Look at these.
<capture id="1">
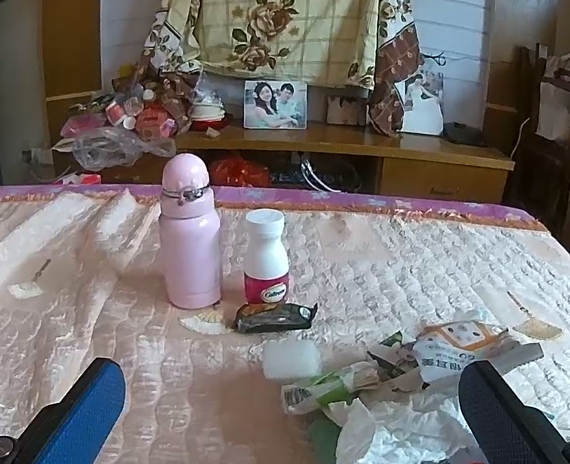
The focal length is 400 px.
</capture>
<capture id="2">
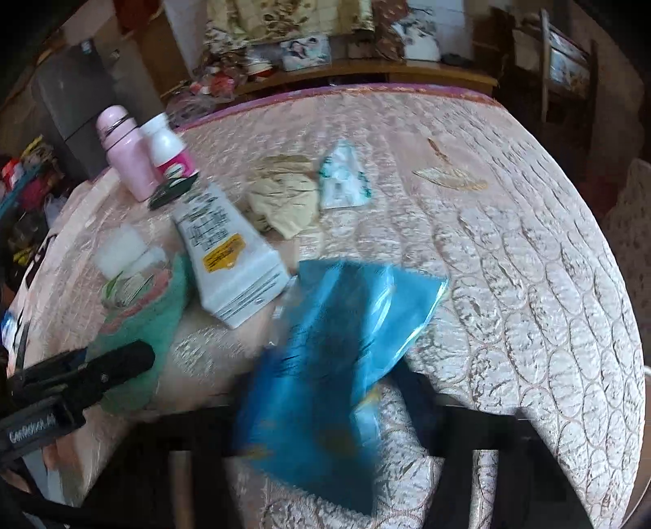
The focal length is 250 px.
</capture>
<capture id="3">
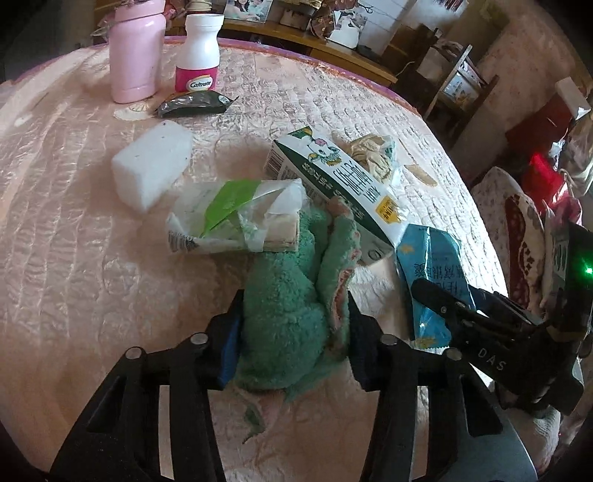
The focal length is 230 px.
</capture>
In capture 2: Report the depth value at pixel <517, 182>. Around 0.182 metres
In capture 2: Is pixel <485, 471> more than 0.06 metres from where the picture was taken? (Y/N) Y
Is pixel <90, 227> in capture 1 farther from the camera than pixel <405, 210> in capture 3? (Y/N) Y
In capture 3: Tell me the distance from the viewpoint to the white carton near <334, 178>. Around 0.152 metres
